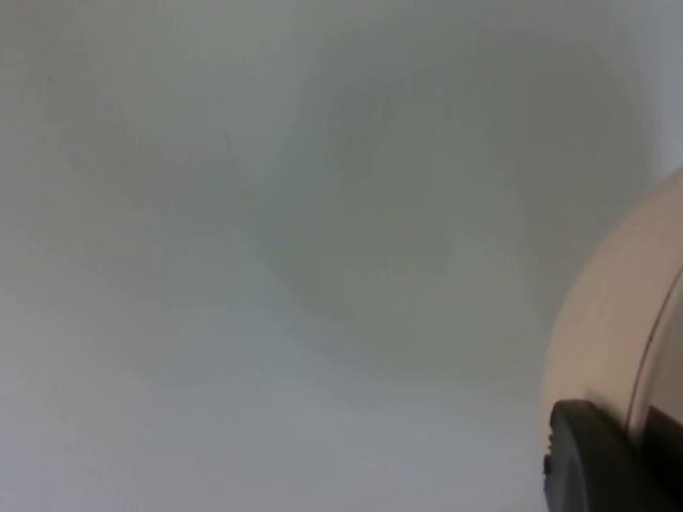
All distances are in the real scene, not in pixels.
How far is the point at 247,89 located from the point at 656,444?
15.7 centimetres

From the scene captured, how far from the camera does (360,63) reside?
21.5cm

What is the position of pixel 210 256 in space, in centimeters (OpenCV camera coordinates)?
(-4.4, -0.4, 21.4)

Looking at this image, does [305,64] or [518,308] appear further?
[518,308]

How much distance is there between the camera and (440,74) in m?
0.222

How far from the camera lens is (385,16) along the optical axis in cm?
21.5

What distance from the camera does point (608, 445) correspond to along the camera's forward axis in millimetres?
98

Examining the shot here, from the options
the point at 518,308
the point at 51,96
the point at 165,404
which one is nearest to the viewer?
the point at 51,96

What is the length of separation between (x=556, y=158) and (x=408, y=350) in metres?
0.088

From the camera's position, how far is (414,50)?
8.62 inches

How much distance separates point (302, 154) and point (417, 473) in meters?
0.125

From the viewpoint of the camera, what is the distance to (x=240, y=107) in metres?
0.209

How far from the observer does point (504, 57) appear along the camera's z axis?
0.227 metres

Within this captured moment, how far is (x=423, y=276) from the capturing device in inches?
9.18

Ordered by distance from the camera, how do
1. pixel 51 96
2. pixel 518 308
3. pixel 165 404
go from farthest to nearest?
pixel 518 308 → pixel 165 404 → pixel 51 96

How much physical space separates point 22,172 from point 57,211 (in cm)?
1.5

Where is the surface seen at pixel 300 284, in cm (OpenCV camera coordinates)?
(-1.5, 0.6, 22.3)

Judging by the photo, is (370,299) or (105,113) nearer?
(105,113)

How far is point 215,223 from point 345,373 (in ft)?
0.229

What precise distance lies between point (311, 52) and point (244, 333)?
9.5 centimetres

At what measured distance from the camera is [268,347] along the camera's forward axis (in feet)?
0.734

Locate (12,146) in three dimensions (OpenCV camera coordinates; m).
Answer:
(-0.099, -0.036, 0.196)

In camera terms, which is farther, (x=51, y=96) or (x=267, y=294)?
(x=267, y=294)
